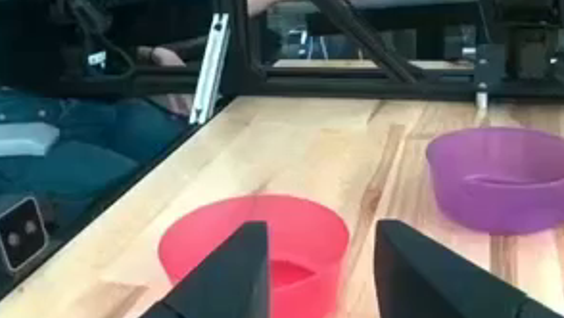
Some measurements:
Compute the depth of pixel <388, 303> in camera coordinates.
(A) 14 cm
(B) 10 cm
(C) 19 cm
(B)
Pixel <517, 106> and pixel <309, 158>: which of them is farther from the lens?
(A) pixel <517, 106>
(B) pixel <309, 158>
(A)
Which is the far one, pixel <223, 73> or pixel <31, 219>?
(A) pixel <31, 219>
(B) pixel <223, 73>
(B)
